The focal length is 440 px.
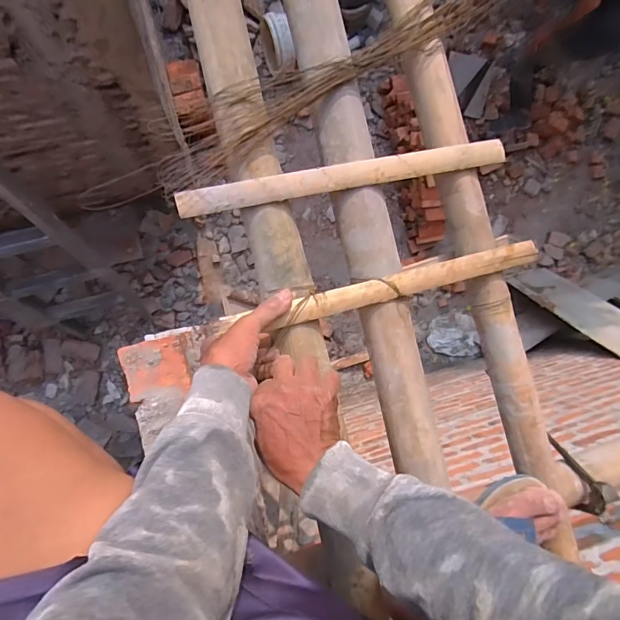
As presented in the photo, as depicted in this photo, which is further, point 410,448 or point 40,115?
point 40,115

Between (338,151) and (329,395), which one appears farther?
(338,151)

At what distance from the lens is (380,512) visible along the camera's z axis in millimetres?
347

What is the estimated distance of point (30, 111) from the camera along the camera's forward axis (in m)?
1.491

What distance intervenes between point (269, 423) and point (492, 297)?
33.7 cm

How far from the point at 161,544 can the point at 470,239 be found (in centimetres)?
48.3

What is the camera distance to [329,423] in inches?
16.81

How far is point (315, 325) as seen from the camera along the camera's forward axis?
0.538 meters

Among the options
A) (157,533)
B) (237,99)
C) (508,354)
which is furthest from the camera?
(508,354)

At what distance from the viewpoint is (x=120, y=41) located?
1259 mm

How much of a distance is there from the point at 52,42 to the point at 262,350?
126.5cm

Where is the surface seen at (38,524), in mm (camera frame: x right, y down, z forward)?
(-176, 139, 286)

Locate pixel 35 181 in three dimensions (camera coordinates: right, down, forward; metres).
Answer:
(-1.204, -0.564, 1.935)

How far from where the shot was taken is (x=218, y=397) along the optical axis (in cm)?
40.5

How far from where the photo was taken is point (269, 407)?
43.2 centimetres

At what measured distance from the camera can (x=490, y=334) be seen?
580 millimetres

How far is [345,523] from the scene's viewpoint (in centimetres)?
36.7

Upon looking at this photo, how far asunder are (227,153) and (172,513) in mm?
382

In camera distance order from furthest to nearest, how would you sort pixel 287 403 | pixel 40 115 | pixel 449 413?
pixel 449 413, pixel 40 115, pixel 287 403

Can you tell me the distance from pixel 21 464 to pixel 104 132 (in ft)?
6.069

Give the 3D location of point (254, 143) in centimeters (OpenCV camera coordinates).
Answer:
(-6.4, -19.3, 51.0)

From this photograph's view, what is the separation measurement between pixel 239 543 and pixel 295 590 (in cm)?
10.0

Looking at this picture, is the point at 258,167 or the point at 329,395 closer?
the point at 329,395
